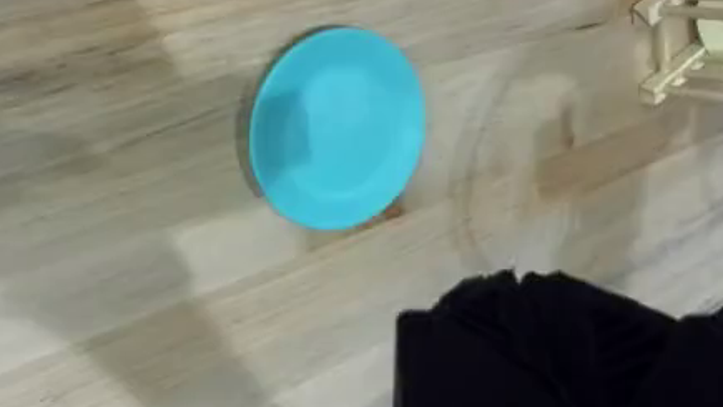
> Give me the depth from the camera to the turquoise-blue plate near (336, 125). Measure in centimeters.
35.0cm.
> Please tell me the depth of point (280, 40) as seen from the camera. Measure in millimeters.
322mm.
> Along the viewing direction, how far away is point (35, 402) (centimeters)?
30.8cm.
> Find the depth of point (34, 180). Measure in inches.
11.0in.
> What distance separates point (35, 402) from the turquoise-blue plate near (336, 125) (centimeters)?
21.5cm.
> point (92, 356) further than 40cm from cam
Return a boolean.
False
